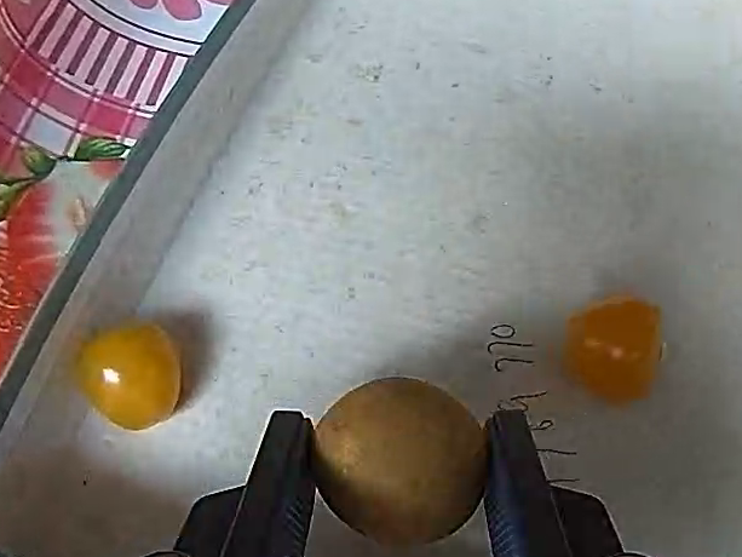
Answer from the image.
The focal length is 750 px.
### If the small round orange-yellow fruit at <125, 366> and the tan round fruit at <401, 453> swapped places, which way would the tan round fruit at <401, 453> have to move across the image, left or right?
Left.

### If this shot were printed on clear film and looked at from the front, would the small round orange-yellow fruit at <125, 366> appear on the right or left of the tan round fruit at <401, 453>?
Left.

### If you swept your gaze across the photo from one side edge to the other, which edge, right or left, should you start from to reach the white shallow rectangular tray at <515, 81> as early as possible?
Right.

